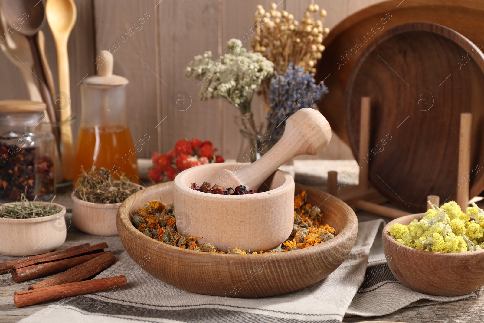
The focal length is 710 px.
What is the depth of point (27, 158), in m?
0.750
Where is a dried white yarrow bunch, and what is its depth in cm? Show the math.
Position in the image: (230, 74)
Opposite edges: (185, 74), (272, 73)
Size in the image = √((272 - 185)² + (74 - 73)²) = 87 px
True size ≈ 9.4 cm
Distance = focal length · true size / size in the image = 710 · 9.4 / 87 = 76.7 cm
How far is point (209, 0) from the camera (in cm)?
89.4
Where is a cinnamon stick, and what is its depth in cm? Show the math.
Position in the image: (67, 290)
Opposite edges: (13, 300), (125, 280)
Size in the image = √((125 - 13)² + (300 - 280)²) = 114 px
True size ≈ 9.2 cm
Distance = focal length · true size / size in the image = 710 · 9.2 / 114 = 57.3 cm
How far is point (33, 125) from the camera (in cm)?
76.7
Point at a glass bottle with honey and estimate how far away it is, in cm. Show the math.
Position in the image: (104, 124)
Opposite edges: (101, 50), (110, 174)
Size in the image = √((110 - 101)² + (174 - 50)²) = 124 px
True size ≈ 13.9 cm
Distance = focal length · true size / size in the image = 710 · 13.9 / 124 = 79.6 cm
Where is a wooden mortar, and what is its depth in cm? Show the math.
Position in the image: (253, 208)
Opposite edges: (193, 235), (330, 128)
Size in the image = √((330 - 193)² + (235 - 128)²) = 174 px
True size ≈ 14.5 cm
Distance = focal length · true size / size in the image = 710 · 14.5 / 174 = 59.2 cm
